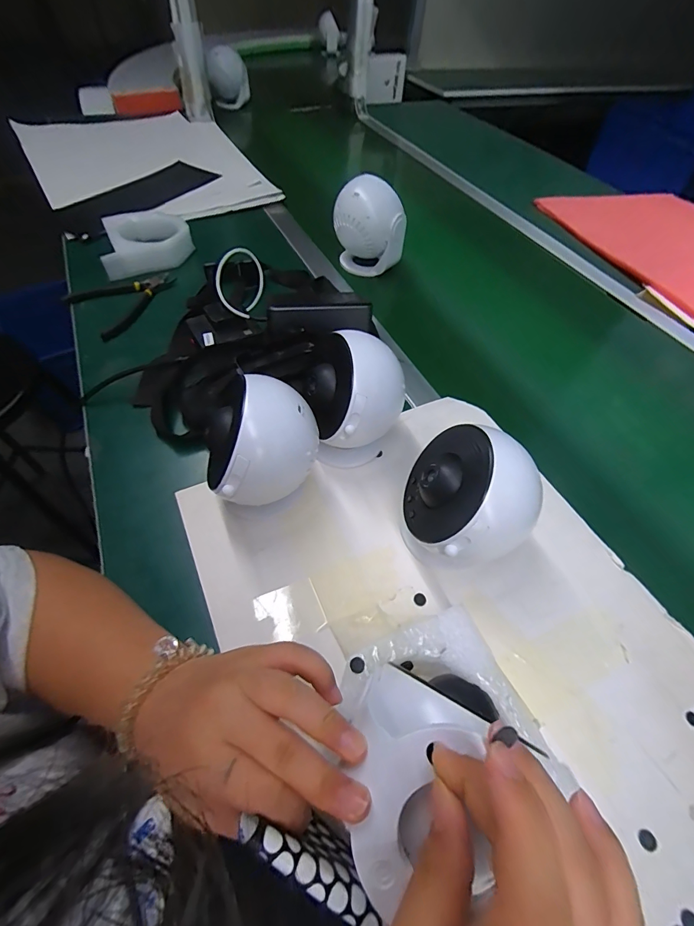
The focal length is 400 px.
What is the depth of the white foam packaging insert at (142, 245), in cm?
61.2
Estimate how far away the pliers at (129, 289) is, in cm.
55.5
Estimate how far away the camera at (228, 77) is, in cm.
104.9
